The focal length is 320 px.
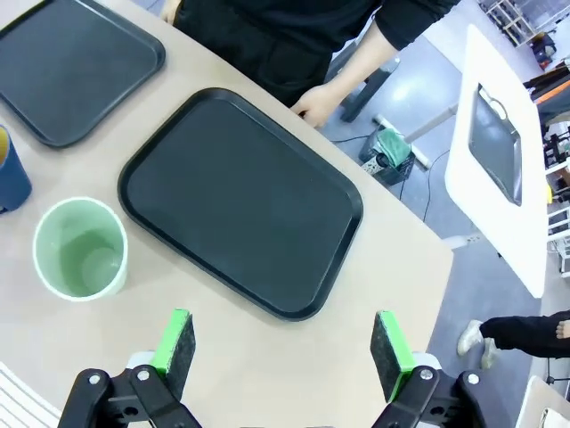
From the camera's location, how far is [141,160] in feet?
1.370

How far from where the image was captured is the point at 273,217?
0.481m

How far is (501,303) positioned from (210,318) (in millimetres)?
2408

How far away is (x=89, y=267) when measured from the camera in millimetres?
351

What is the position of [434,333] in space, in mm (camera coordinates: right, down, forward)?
(851, 646, 1640)

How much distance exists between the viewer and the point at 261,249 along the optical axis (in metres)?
0.459

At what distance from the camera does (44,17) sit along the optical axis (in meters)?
0.393

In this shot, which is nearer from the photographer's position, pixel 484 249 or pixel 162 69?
pixel 162 69

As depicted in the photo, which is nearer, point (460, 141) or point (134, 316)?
point (134, 316)

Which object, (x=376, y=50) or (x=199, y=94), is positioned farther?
(x=376, y=50)

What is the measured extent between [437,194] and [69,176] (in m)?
2.087

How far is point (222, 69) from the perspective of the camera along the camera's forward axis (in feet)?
1.707

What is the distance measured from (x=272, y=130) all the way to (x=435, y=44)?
308.1 cm

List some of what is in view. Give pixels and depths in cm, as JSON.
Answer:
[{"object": "tumbler", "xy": [80, 247], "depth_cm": 31.8}]

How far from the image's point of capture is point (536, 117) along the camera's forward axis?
1237 millimetres

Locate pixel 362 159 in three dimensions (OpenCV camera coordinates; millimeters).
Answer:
(432, -352, 1755)

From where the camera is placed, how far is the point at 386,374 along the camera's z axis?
105 millimetres

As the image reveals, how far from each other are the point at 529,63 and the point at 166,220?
6.886m
